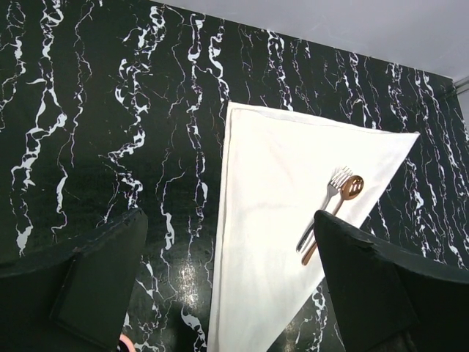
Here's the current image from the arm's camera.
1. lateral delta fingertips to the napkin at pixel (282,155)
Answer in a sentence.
The off-center distance of the napkin at pixel (282,155) from the gripper centerline is 0.085 m right.
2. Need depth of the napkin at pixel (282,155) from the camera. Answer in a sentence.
Looking through the camera, the napkin at pixel (282,155) is about 0.519 m away.
